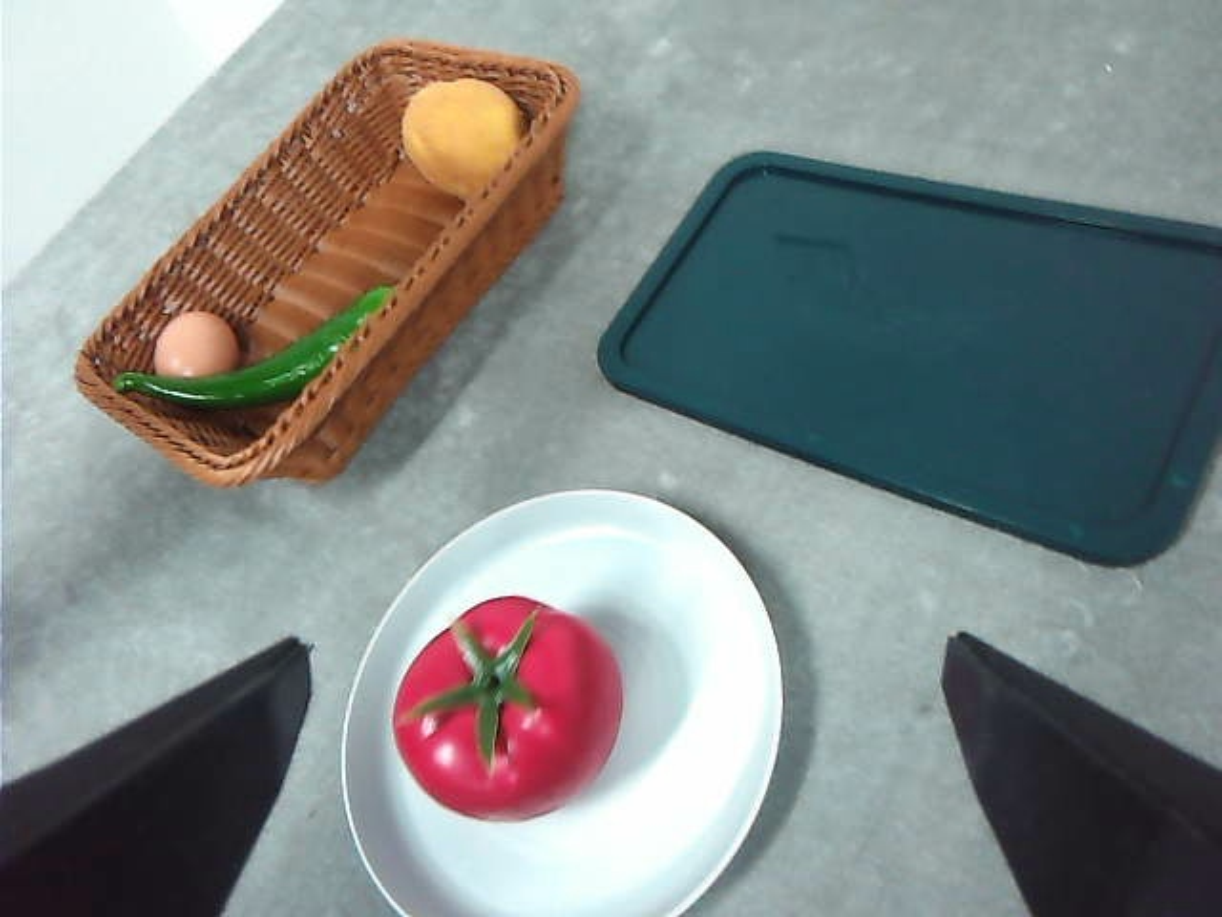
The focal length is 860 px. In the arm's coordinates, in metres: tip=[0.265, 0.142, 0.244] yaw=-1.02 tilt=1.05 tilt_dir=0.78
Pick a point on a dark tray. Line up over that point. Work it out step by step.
Dark tray: at (999, 358)
Where the gripper would land: (857, 908)
Error right in the picture ≈ 0.092 m
Error up in the picture ≈ 0.204 m
Picture right, in the arm's axes = (cos(yaw), sin(yaw)) = (cos(-1.02), sin(-1.02)) = (0.523, -0.852)
Picture up, in the arm's axes = (-sin(yaw), cos(yaw)) = (0.852, 0.523)
Move = error right × picture right + error up × picture up = 0.092 × (0.523, -0.852) + 0.204 × (0.852, 0.523) = (0.222, 0.028) m
Target = tip + move = (0.265, 0.142) + (0.222, 0.028) = (0.487, 0.170) m
Distance to move = √(0.222² + 0.028²) = 0.224 m
Lined up before the move (within 0.02 m)? 0.224 ≥ 0.02, so no
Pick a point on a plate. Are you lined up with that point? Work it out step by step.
Plate: at (646, 839)
Where the gripper would land: (857, 908)
Error right in the picture ≈ -0.072 m
Error up in the picture ≈ 0.026 m
Picture right, in the arm's axes = (cos(yaw), sin(yaw)) = (cos(-1.02), sin(-1.02)) = (0.523, -0.852)
Picture up, in the arm's axes = (-sin(yaw), cos(yaw)) = (0.852, 0.523)
Move = error right × picture right + error up × picture up = -0.072 × (0.523, -0.852) + 0.026 × (0.852, 0.523) = (-0.016, 0.075) m
Target = tip + move = (0.265, 0.142) + (-0.016, 0.075) = (0.249, 0.217) m
Distance to move = √((-0.016)² + 0.075²) = 0.077 m
Lined up (within 0.02 m)? 0.077 ≥ 0.02, so no
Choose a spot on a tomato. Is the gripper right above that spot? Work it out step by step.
Tomato: at (510, 702)
Where the gripper would land: (857, 908)
Error right in the picture ≈ -0.099 m
Error up in the picture ≈ 0.058 m
Picture right, in the arm's axes = (cos(yaw), sin(yaw)) = (cos(-1.02), sin(-1.02)) = (0.523, -0.852)
Picture up, in the arm's axes = (-sin(yaw), cos(yaw)) = (0.852, 0.523)
Move = error right × picture right + error up × picture up = -0.099 × (0.523, -0.852) + 0.058 × (0.852, 0.523) = (-0.002, 0.115) m
Target = tip + move = (0.265, 0.142) + (-0.002, 0.115) = (0.263, 0.257) m
Distance to move = √((-0.002)² + 0.115²) = 0.115 m
Lined up (within 0.02 m)? 0.115 ≥ 0.02, so no
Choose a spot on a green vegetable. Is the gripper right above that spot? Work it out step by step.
Green vegetable: at (273, 381)
Where the gripper would land: (857, 908)
Error right in the picture ≈ -0.261 m
Error up in the picture ≈ 0.255 m
Picture right, in the arm's axes = (cos(yaw), sin(yaw)) = (cos(-1.02), sin(-1.02)) = (0.523, -0.852)
Picture up, in the arm's axes = (-sin(yaw), cos(yaw)) = (0.852, 0.523)
Move = error right × picture right + error up × picture up = -0.261 × (0.523, -0.852) + 0.255 × (0.852, 0.523) = (0.081, 0.356) m
Target = tip + move = (0.265, 0.142) + (0.081, 0.356) = (0.346, 0.498) m
Distance to move = √(0.081² + 0.356²) = 0.365 m
Lined up (within 0.02 m)? 0.365 ≥ 0.02, so no
